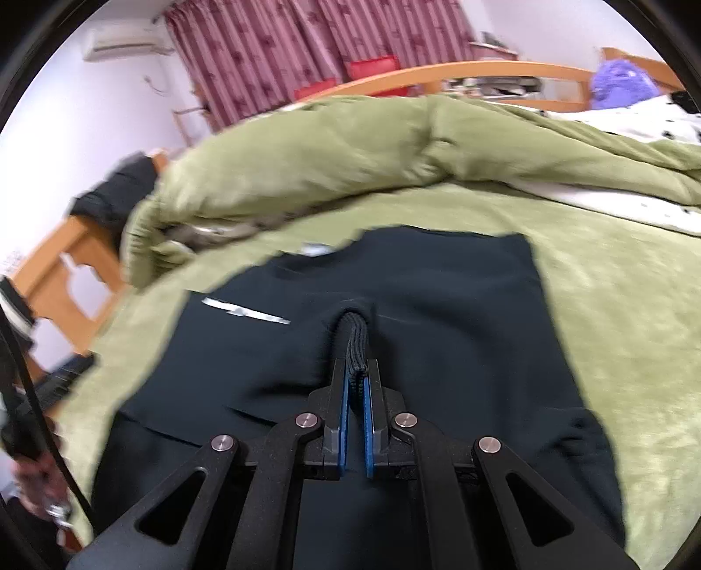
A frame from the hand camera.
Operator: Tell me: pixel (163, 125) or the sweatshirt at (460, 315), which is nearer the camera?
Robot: sweatshirt at (460, 315)
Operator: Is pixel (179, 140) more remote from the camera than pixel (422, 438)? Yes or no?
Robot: yes
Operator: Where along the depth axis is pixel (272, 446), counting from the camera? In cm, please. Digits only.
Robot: 6.1
